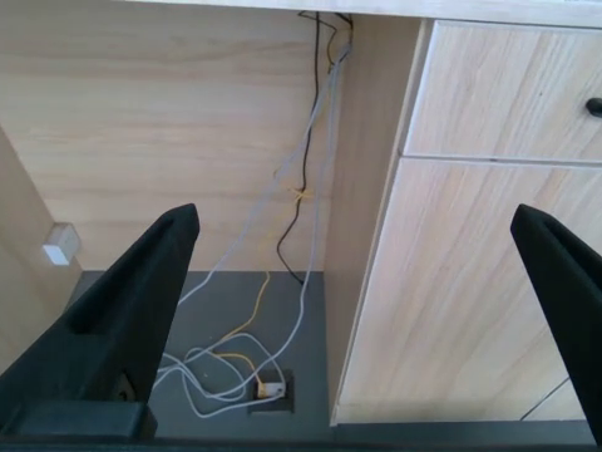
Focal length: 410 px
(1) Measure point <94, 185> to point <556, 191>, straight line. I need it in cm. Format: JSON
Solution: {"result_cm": 103}
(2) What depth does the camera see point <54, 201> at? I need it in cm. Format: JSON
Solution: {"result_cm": 115}
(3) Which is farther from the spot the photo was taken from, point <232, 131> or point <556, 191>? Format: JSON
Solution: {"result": "point <232, 131>"}
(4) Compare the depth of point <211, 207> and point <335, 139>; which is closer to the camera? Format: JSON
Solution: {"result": "point <335, 139>"}
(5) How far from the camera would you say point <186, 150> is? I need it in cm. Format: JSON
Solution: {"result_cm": 103}
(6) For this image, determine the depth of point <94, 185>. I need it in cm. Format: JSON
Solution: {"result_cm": 111}
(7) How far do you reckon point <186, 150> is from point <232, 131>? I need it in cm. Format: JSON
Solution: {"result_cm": 13}
